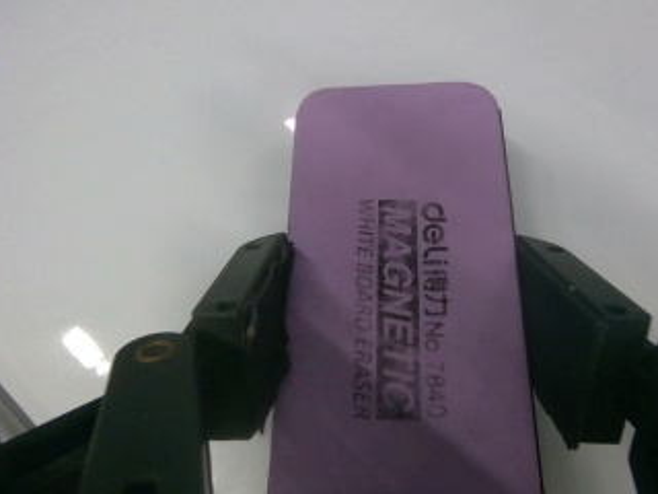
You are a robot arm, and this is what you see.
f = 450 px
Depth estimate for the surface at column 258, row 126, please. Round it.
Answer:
The distance from the camera to the surface at column 258, row 126 is 15 cm.
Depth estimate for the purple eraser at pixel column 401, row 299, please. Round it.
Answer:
The distance from the camera to the purple eraser at pixel column 401, row 299 is 9 cm.
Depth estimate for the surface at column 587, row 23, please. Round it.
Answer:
The distance from the camera to the surface at column 587, row 23 is 14 cm.
